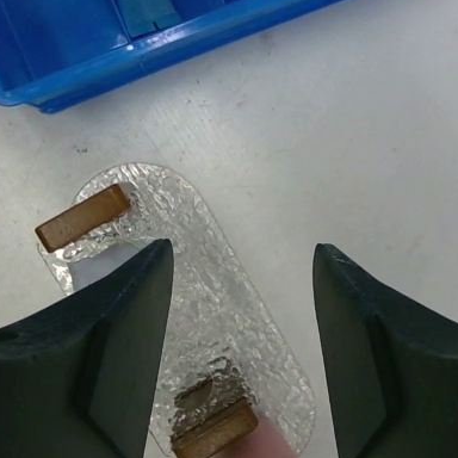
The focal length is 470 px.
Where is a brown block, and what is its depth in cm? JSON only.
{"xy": [107, 204], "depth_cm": 29.6}
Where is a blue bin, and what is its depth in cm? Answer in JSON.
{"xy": [50, 43], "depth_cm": 35.9}
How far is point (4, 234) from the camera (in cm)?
36.8
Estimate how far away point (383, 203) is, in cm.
40.6
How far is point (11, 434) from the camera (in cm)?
5.5
